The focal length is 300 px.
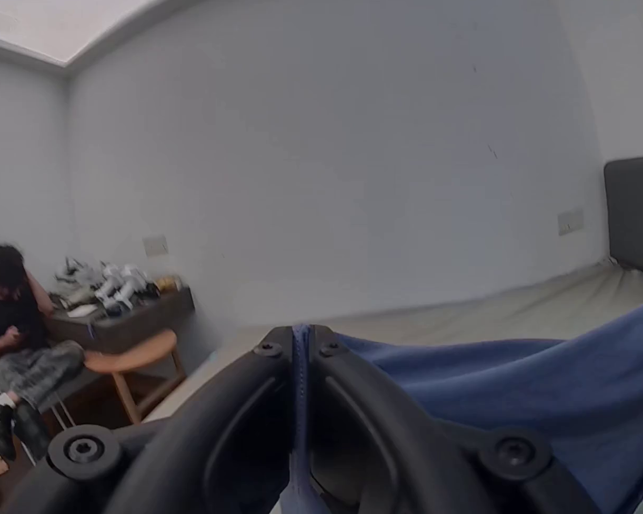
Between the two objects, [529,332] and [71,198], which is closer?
[529,332]

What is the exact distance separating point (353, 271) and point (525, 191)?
0.891 meters

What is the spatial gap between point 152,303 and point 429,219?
1.334 m

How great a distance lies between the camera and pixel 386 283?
4.458 feet

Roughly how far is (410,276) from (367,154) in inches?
22.99

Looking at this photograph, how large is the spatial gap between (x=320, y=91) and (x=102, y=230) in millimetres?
1601

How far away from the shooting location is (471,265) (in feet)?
4.192

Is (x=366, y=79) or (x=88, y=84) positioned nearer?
(x=366, y=79)

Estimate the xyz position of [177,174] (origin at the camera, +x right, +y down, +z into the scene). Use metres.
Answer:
(-0.768, -0.418, 1.414)

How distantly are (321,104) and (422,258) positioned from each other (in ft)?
2.743

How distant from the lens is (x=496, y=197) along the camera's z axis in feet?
3.910

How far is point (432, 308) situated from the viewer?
1311 millimetres

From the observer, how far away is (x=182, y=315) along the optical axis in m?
1.467

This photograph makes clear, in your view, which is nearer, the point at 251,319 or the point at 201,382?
the point at 201,382

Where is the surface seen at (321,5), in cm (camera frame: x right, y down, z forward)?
(2.0, -121.7, 110.0)

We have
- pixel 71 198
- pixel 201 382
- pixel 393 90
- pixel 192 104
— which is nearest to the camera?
pixel 201 382

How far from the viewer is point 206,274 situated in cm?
150.8

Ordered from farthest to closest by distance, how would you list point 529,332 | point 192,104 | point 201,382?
point 192,104 → point 201,382 → point 529,332

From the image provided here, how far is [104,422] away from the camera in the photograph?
1347 millimetres

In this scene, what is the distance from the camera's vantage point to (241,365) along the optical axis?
86 millimetres

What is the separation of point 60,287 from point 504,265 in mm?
2355

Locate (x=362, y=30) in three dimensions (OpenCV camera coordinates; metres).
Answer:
(0.213, -1.040, 1.108)

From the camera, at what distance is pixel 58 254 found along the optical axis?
1450mm
